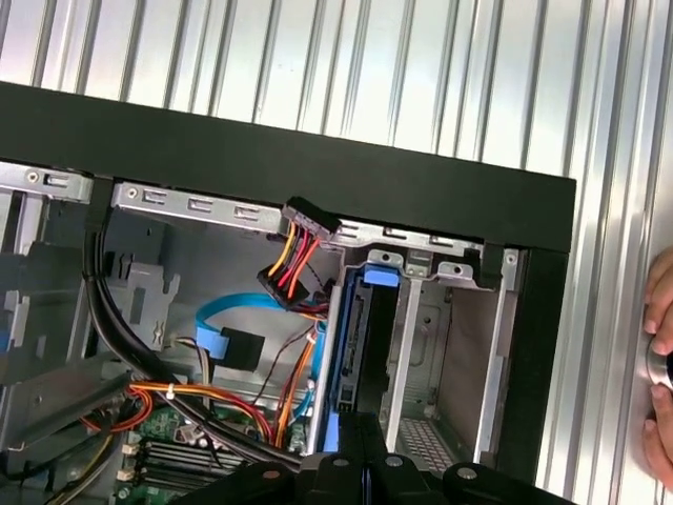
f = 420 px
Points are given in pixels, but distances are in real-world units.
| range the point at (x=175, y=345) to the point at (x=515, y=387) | 0.246m. |
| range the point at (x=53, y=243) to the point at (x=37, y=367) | 0.066m. |
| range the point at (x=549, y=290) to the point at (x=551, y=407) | 0.230m. |
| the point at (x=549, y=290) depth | 0.190m. |
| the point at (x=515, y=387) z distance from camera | 0.188m. |
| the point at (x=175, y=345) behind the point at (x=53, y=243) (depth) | 0.108m. |
